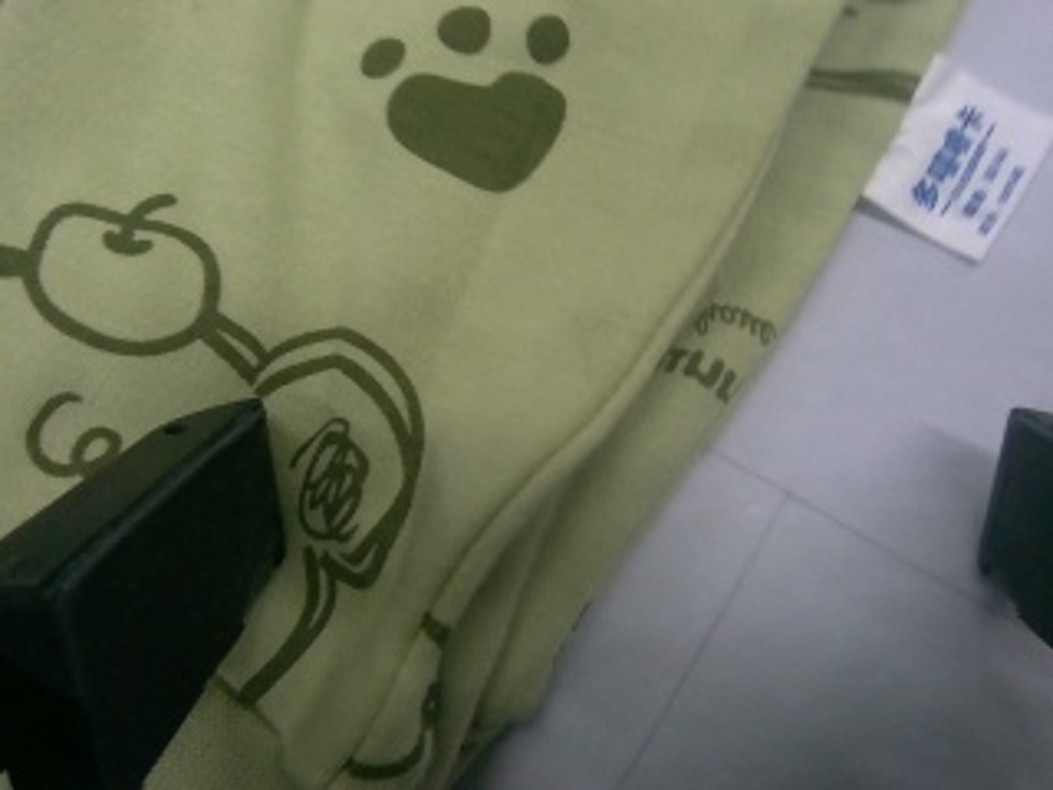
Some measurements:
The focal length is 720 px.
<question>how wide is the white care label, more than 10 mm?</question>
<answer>Yes</answer>
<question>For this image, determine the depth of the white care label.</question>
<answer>About 108 mm</answer>
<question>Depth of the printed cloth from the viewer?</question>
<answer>About 92 mm</answer>
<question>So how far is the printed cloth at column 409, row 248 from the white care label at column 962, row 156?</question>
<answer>About 84 mm</answer>
